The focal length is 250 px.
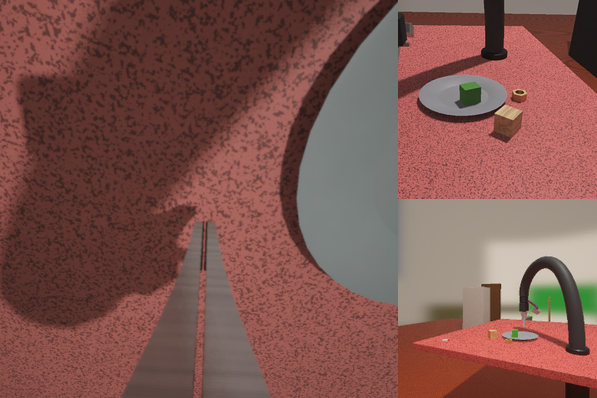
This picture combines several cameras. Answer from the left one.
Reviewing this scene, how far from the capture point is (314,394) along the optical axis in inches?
10.47

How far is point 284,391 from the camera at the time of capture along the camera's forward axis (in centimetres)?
26.6

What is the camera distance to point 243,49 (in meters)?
0.112

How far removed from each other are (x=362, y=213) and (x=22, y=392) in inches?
15.54

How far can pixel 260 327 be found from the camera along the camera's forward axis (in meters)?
0.212

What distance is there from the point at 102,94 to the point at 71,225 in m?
0.088

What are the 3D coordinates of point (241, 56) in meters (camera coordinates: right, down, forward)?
(0.019, -0.064, 0.114)

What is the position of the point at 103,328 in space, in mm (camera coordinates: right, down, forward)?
(-83, 113, 223)

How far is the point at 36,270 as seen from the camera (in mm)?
191

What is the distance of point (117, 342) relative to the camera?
233 mm

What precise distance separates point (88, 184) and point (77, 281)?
0.288ft

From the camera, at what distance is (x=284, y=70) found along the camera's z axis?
11.6 cm

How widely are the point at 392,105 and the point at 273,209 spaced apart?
7.6 centimetres

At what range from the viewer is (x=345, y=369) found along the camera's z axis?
239mm

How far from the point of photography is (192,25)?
0.109 m

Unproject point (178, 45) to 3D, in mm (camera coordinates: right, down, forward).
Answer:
(-9, -68, 113)

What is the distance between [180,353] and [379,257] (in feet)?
0.484
